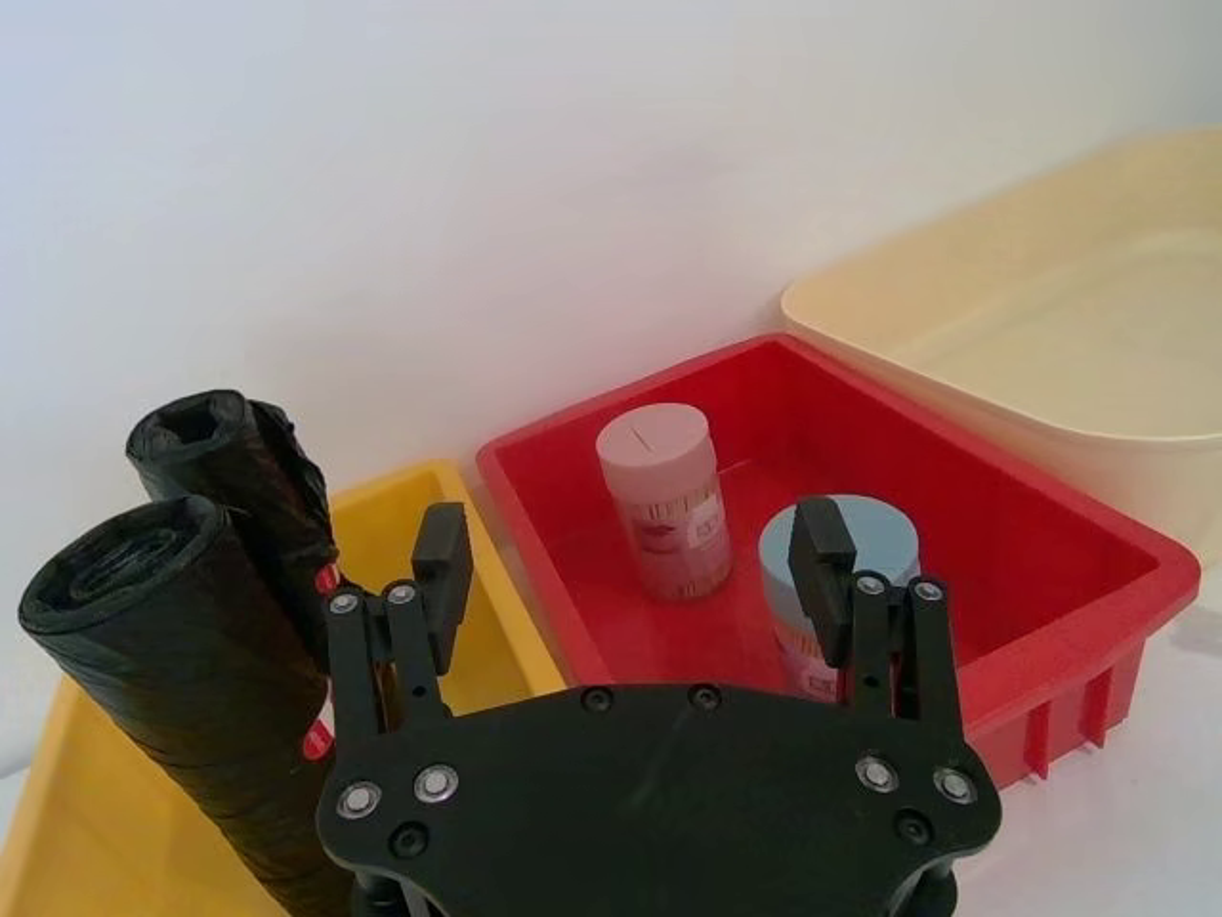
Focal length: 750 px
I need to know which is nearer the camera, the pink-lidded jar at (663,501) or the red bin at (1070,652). That's the red bin.
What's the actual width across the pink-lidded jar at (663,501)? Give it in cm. It's about 4.5 centimetres across.
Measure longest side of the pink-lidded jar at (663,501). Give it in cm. I'd put the pink-lidded jar at (663,501) at 9.1 centimetres.
